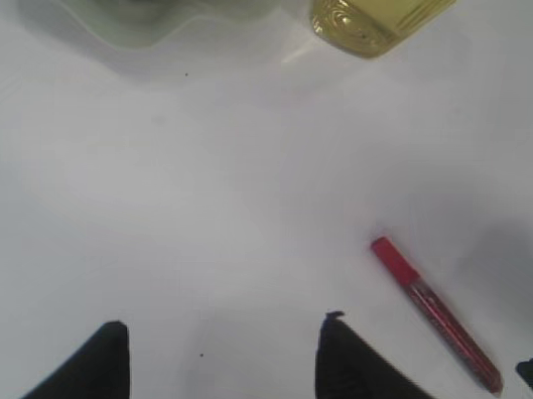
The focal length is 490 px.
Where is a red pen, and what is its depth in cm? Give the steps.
Pixel: (417, 289)
Endpoints: (375, 239), (501, 390)
Size in pixels = √((501 - 375)² + (390 - 239)²) = 197 px
Actual size ≈ 13.2 cm
Depth = focal length × actual size / size in pixels = 490 × 13.2 / 197 = 32.8 cm
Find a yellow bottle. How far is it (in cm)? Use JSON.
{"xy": [366, 27], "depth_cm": 30.6}
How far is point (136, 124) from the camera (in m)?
0.305
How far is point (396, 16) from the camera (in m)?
0.291
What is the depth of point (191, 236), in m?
0.307
